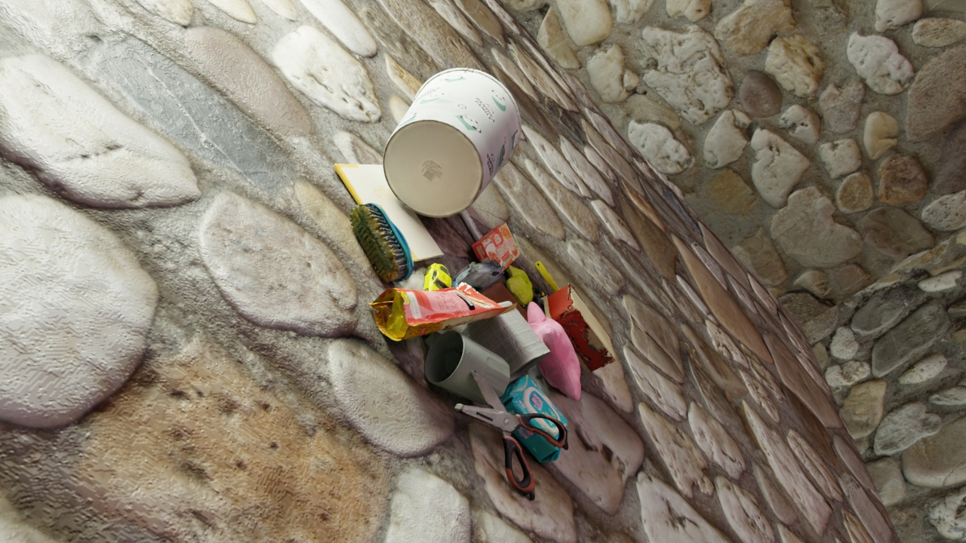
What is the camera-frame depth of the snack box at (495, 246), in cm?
139.0
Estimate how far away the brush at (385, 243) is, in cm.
110.0
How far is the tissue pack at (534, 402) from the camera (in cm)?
111.7
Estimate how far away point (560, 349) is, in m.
1.216
